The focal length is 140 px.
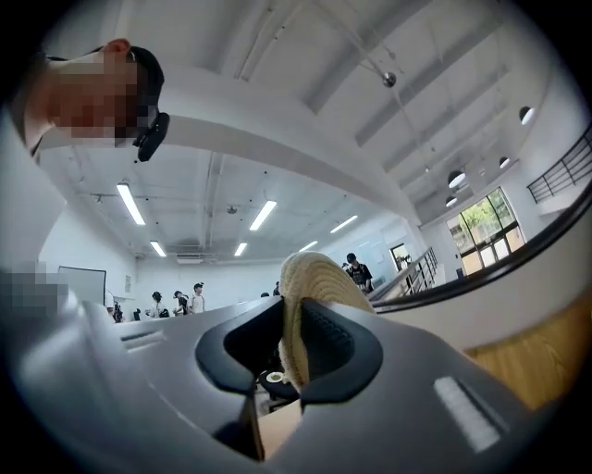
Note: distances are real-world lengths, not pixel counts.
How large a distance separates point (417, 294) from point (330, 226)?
19.157ft

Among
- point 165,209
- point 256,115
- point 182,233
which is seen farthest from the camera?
point 182,233

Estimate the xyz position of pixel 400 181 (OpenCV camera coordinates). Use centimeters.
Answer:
(381.8, -180.2, 421.4)

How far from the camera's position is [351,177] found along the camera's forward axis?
1465 mm

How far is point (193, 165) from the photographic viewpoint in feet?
6.914

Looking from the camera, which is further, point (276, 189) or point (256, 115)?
point (276, 189)

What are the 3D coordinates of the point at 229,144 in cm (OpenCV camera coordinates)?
(-44.4, -59.2, 81.5)

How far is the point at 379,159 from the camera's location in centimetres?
338.7

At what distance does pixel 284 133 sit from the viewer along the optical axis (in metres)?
1.024

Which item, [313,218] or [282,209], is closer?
[282,209]

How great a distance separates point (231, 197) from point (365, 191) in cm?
304.0

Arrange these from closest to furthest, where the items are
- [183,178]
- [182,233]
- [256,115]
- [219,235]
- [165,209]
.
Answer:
[256,115] → [183,178] → [165,209] → [182,233] → [219,235]

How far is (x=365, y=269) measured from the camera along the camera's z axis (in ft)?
7.915

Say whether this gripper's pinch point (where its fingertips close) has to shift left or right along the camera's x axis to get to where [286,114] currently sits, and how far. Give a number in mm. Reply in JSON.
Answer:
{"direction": "left", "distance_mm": 89}

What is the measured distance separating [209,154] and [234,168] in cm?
61.2

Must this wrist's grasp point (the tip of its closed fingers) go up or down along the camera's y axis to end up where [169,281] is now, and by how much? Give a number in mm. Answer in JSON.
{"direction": "down", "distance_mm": 1780}

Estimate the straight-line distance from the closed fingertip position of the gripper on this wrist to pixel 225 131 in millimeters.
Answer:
1020

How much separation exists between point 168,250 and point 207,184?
359.3 centimetres

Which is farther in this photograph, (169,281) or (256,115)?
(169,281)

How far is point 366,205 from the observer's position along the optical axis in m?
5.147

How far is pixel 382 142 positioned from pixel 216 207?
15.186 ft

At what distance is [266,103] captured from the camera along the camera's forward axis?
3.853 feet

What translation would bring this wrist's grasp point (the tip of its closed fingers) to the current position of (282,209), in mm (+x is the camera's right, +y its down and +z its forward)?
(-388, -753, 4309)

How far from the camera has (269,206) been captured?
108.20 inches

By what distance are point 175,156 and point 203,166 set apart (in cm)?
53.7

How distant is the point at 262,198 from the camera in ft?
12.121

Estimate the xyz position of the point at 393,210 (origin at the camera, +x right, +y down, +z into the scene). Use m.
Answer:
(2.252, -0.477, 2.785)
